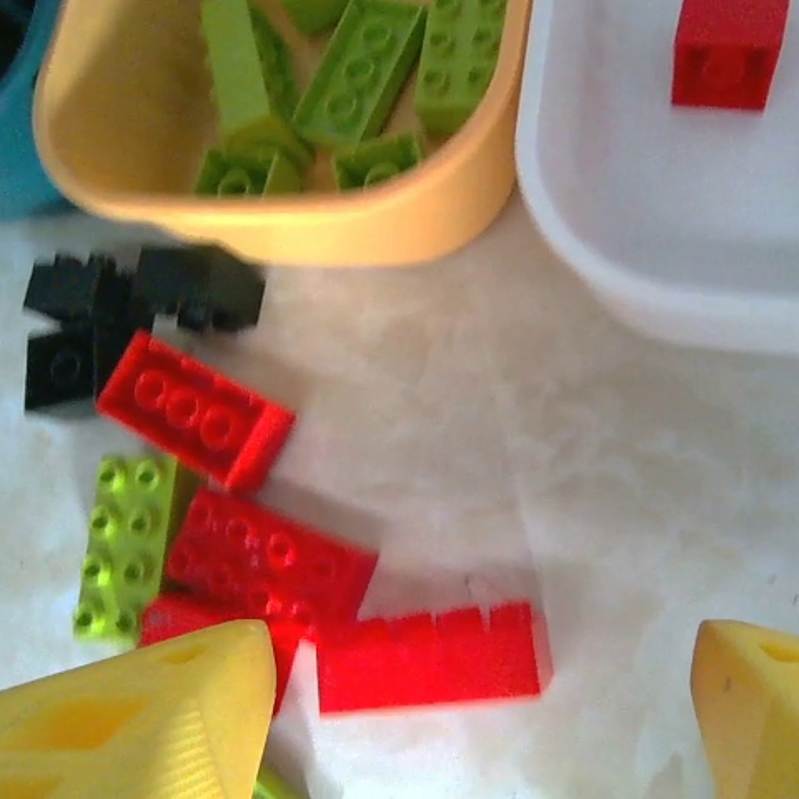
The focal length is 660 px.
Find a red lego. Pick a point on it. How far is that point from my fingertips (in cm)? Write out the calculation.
Where the fingertips would meet: pixel (484, 653), depth ≈ 9.3 cm
Red lego: pixel (426, 656), depth ≈ 18.0 cm
Forward = object depth - fingertip depth = 18.0 - 9.3 = 8.7 cm
Right of the fingertips ≈ -1.5 cm
Down from the fingertips ≈ 3.4 cm
Straight-line distance = √(forward² + right² + down²) = √(8.7² + (-1.5)² + 3.4²) = 9.5 cm
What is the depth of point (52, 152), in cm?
20.7
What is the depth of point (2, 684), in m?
0.24
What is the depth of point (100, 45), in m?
0.23
